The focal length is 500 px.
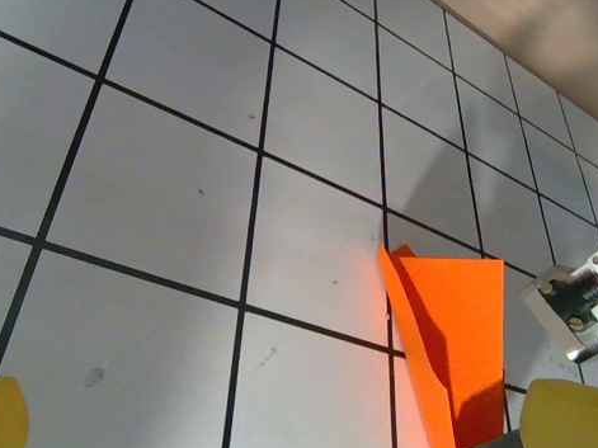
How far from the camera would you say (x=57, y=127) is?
23.3 cm

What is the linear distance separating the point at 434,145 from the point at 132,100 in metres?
0.256

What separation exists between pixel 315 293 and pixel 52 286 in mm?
138

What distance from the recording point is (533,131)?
1.806 feet

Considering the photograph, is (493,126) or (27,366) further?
(493,126)

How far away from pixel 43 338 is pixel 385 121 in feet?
0.957

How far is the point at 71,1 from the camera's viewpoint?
0.881 feet

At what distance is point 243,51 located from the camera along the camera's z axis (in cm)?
33.3

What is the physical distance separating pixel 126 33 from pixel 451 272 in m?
0.234

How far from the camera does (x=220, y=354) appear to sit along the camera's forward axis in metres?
0.234

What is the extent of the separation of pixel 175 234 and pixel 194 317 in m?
0.043

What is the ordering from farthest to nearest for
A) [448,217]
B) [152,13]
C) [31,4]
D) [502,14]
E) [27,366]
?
[502,14], [448,217], [152,13], [31,4], [27,366]

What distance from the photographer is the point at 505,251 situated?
41.6cm

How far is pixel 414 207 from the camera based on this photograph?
1.215 feet

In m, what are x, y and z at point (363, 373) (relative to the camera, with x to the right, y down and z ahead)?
(0.035, 0.082, 0.279)

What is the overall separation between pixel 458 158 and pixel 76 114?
0.314 meters

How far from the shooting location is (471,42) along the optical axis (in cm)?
55.7

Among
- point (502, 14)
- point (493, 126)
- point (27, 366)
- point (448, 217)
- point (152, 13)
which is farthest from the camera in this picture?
point (502, 14)

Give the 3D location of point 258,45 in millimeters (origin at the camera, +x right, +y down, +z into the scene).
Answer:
(-28, -124, 346)

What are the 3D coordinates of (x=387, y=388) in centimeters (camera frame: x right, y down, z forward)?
(4.9, 9.2, 28.4)

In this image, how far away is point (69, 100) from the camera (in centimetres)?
24.3

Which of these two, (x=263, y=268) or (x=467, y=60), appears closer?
(x=263, y=268)

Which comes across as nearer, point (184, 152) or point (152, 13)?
point (184, 152)
